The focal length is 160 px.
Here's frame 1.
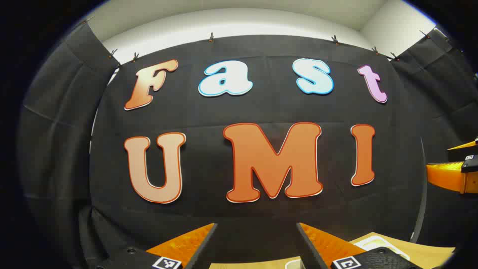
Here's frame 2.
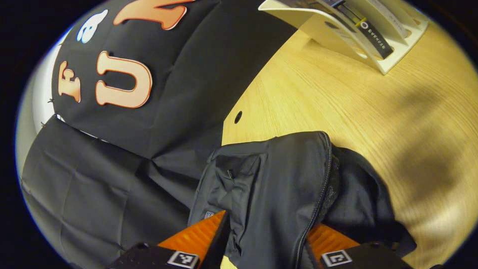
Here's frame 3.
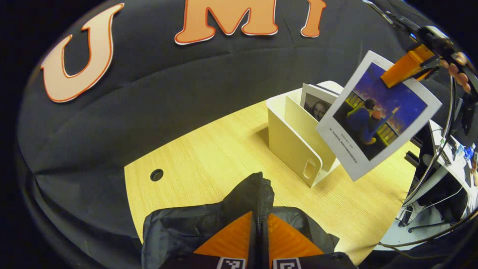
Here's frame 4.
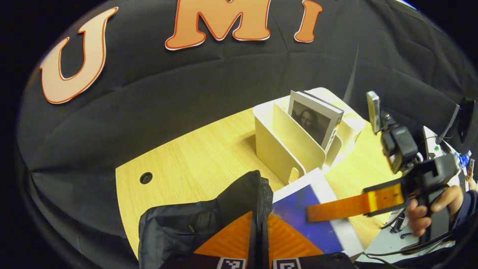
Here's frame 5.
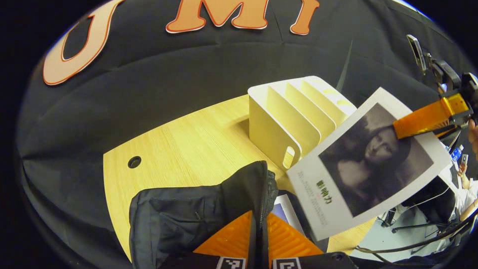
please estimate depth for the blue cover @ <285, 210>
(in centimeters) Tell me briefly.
Around 32.3cm.
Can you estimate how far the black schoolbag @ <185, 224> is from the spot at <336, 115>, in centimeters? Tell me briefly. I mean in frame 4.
About 44.2cm apart.
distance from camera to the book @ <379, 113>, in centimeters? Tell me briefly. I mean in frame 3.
It's roughly 18.2cm from the lens.
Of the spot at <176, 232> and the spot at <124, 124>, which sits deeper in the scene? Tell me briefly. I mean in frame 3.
The more distant is the spot at <124, 124>.
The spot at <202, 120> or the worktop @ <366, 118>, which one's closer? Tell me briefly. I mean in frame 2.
The worktop @ <366, 118>, it seems.
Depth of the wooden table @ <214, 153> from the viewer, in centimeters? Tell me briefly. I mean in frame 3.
Around 53.4cm.
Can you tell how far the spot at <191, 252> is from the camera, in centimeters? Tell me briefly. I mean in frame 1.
It's roughly 7.8cm from the lens.
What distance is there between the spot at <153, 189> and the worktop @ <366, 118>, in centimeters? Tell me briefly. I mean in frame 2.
Close to 94.1cm.
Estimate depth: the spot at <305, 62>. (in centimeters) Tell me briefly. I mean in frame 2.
33.8cm from the camera.
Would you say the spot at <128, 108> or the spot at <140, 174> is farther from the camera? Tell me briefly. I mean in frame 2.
The farther one is the spot at <140, 174>.
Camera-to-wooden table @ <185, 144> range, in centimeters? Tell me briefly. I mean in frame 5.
Roughly 51.4cm from the viewpoint.
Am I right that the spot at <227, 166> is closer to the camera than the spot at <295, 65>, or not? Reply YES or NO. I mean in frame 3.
YES
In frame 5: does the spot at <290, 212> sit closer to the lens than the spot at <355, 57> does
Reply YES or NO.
YES
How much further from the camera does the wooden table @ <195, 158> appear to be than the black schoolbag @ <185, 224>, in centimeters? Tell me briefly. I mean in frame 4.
Roughly 24.7cm farther from the camera.
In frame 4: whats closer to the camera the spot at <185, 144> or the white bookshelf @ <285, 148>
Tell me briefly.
Closer: the white bookshelf @ <285, 148>
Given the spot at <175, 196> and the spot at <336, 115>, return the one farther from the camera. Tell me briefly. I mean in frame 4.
It would be the spot at <175, 196>.
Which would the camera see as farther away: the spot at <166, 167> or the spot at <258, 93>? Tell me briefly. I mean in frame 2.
The spot at <166, 167> is farther.
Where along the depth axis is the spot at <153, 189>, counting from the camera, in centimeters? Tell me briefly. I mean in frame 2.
Somewhere near 74.3cm.
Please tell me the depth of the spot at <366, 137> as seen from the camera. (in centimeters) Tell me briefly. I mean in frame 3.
Around 20.9cm.
